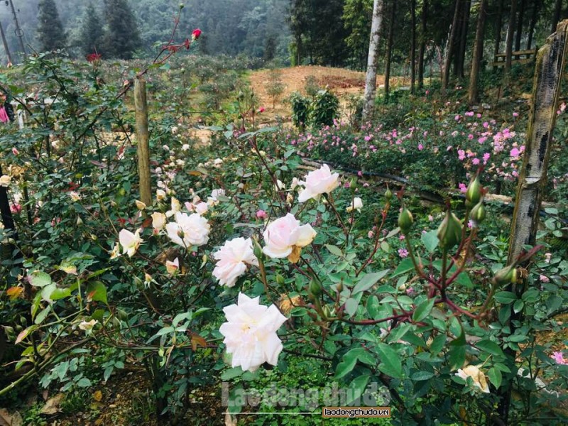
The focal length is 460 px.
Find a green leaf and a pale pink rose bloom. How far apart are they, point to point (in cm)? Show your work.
Green leaf: at (389, 361), depth ~ 47.1 cm
Pale pink rose bloom: at (252, 333), depth ~ 49.8 cm
Offset in the image plane ~ 14.4 cm
Depth offset = 49.8 - 47.1 = 2.7 cm
Distance = sqrt(offset in the image plane**2 + depth offset**2) = sqrt(14.4**2 + 2.7**2) = 14.7 cm
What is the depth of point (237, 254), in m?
0.595
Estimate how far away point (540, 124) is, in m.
0.624
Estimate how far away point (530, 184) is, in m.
0.642
